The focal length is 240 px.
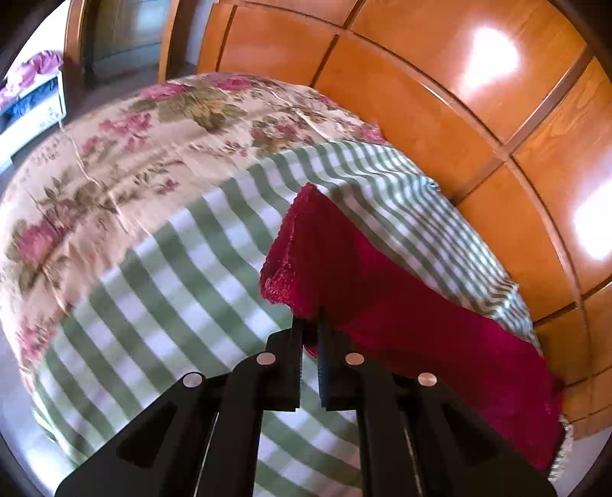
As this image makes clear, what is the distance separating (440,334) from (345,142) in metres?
0.229

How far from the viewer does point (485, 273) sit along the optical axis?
0.257m

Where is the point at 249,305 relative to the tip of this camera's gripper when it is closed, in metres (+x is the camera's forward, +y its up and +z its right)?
(0.001, 0.007, -0.032)

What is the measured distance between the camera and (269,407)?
0.210 ft

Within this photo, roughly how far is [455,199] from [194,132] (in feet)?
1.398

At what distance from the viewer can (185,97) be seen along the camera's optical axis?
0.193 m

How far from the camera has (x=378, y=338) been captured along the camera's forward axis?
15.0 centimetres

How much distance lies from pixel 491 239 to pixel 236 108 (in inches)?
18.84

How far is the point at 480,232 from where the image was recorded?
0.366 meters

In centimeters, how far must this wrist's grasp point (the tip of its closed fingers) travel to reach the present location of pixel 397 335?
7.5

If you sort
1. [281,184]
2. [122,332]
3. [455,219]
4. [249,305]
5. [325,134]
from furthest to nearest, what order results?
[455,219], [325,134], [281,184], [249,305], [122,332]

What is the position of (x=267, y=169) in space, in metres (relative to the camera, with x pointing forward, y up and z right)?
(0.181, 0.071, -0.031)

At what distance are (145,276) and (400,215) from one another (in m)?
0.247

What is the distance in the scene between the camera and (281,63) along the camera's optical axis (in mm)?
384

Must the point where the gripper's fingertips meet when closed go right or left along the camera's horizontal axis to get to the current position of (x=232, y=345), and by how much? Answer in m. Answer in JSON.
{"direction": "left", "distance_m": 0.038}

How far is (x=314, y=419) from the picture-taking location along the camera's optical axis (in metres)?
0.107

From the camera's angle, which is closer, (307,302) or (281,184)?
(307,302)

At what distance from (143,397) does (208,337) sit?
0.164ft

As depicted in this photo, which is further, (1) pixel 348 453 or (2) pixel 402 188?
(2) pixel 402 188

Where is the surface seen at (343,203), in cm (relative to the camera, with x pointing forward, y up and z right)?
(20.7, 4.9, 3.4)

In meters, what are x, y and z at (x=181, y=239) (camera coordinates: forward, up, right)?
(0.127, 0.010, -0.074)

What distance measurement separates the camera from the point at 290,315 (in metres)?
0.135

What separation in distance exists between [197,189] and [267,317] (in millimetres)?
100

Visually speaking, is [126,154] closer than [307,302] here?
No

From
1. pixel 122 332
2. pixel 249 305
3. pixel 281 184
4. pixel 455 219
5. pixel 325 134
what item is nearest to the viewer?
pixel 122 332

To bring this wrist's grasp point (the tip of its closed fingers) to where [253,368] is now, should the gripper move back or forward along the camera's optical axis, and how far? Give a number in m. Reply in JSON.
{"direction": "back", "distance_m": 0.060}

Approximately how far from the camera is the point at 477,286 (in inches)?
9.26
